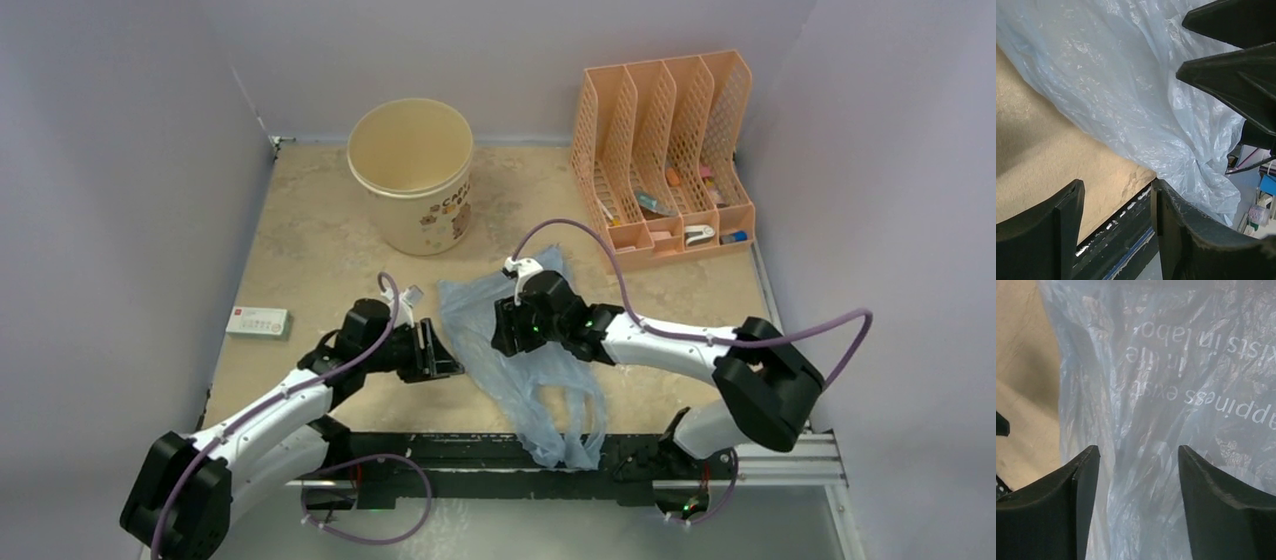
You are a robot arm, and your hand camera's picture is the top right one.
Operator: teleop check: sideways distance from claw to the bag located at <1116, 76>?
Robot: Left: 6 mm
Operator: fingertips to the bag located at <1116, 76>, forward component along the approach axis only?
Robot: 93 mm
